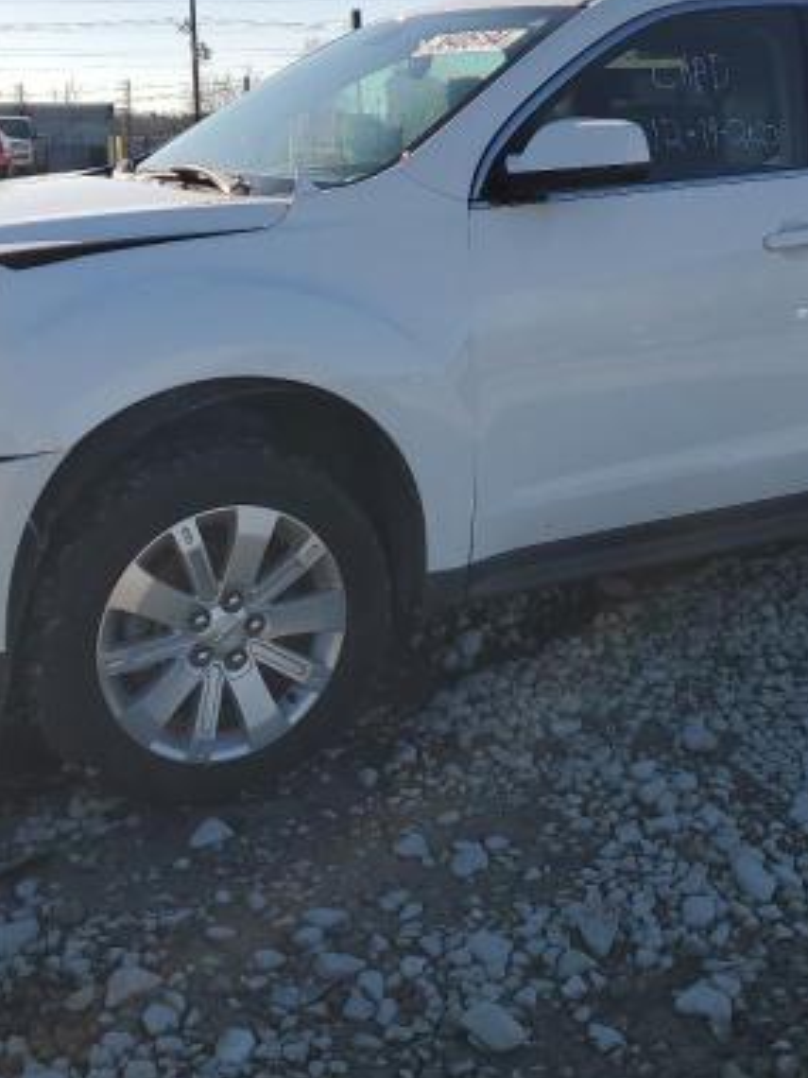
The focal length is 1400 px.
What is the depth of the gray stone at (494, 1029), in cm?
237.7
